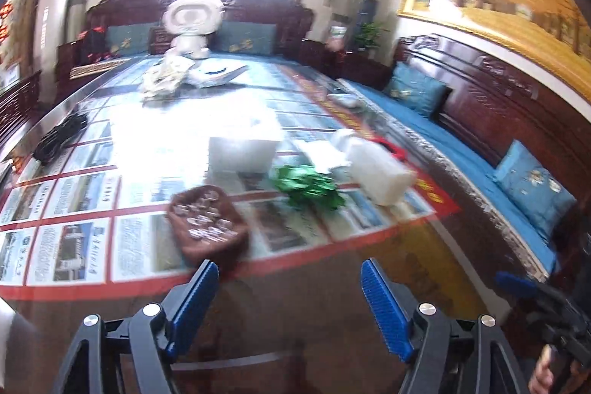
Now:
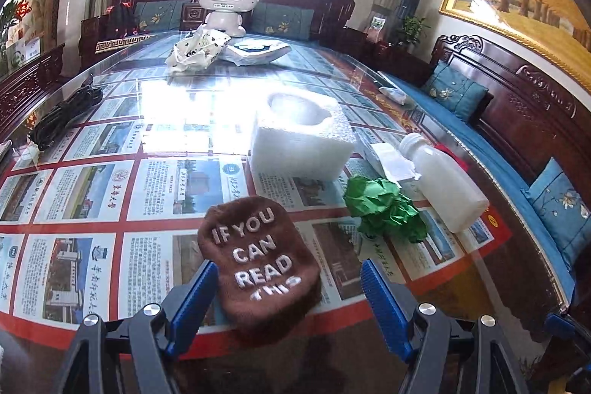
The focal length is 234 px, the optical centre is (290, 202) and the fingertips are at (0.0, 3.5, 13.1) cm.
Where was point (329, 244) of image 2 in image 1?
[262, 215]
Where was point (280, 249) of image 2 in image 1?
[219, 216]
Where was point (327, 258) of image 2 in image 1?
[258, 223]
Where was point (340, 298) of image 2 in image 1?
[268, 251]
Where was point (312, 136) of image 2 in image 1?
[246, 139]
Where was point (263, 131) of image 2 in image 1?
[211, 140]
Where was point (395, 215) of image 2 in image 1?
[312, 190]
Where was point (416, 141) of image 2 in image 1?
[345, 135]
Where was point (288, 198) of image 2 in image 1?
[234, 186]
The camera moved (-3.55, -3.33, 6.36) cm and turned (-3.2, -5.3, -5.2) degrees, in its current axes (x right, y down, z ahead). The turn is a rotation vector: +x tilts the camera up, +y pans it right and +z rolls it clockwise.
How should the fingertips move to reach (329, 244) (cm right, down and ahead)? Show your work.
In image 1: (262, 215)
Lens distortion: small
Corrected for the turn = (262, 215) rotated by (3.2, 5.3, 5.2) degrees = (283, 200)
Parallax in x = 283 - 329 = -46 px
Pixels from centre = 283 - 290 = -7 px
Depth = (focal length * move right - pixels from centre * move ahead) / parallax = (234 * (-3.55) - (-7) * 6.36) / (-46) = (-830.7 - (-44.52)) / (-46) = -786.18 / (-46) = 17.1 cm
Right of the camera = (x - centre x) * depth / focal length = (329 - 290) * 17.1 / 234 = 2.9 cm
Down from the camera = (y - centre y) * depth / focal length = (244 - 202) * 17.1 / 234 = 3.1 cm
Offset = (right, down, depth) - fingertips = (2.9, 3.1, 17.1) - (0.0, 3.5, 13.1) = (2.9, -0.4, 4.0) cm
Would the fingertips close on that exact spot? no
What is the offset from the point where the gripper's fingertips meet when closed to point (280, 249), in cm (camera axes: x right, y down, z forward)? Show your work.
In image 1: (219, 216)
Lens distortion: small
Corrected for the turn = (219, 216) rotated by (3.2, 5.3, 5.2) degrees = (242, 197)
Parallax in y = 197 - 249 = -52 px
Pixels from centre = 197 - 202 = -5 px
Depth = (focal length * move down - pixels from centre * move ahead) / parallax = (234 * (-3.33) - (-5) * 6.36) / (-52) = (-779.22 - (-31.8)) / (-52) = -747.42 / (-52) = 14.4 cm
Right of the camera = (x - centre x) * depth / focal length = (280 - 290) * 14.4 / 234 = -0.6 cm
Down from the camera = (y - centre y) * depth / focal length = (249 - 202) * 14.4 / 234 = 2.9 cm
Offset = (right, down, depth) - fingertips = (-0.6, 2.9, 14.4) - (0.0, 3.5, 13.1) = (-0.6, -0.6, 1.3) cm
Would the fingertips close on that exact spot? maybe
